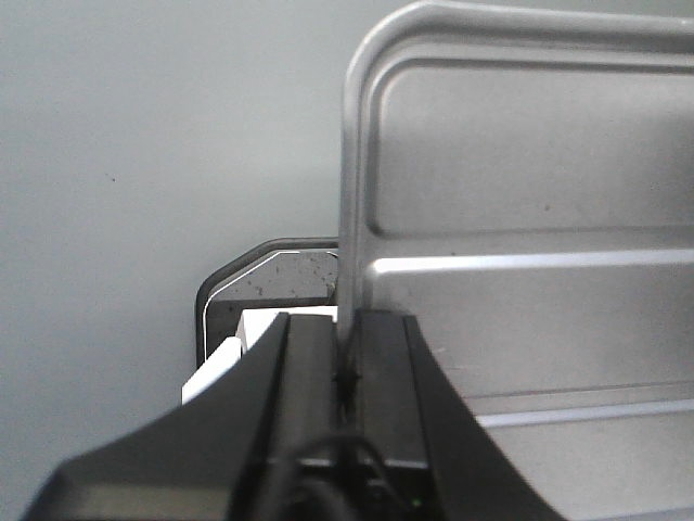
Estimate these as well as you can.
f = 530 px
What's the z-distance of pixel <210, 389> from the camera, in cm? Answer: 8.7 centimetres
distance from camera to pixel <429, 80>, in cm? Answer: 10.1 centimetres
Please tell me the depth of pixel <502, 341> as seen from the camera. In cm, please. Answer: 12.5 centimetres
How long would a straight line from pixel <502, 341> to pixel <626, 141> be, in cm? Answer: 5.1 centimetres
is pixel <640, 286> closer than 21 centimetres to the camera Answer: yes
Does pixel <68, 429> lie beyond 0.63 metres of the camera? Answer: yes
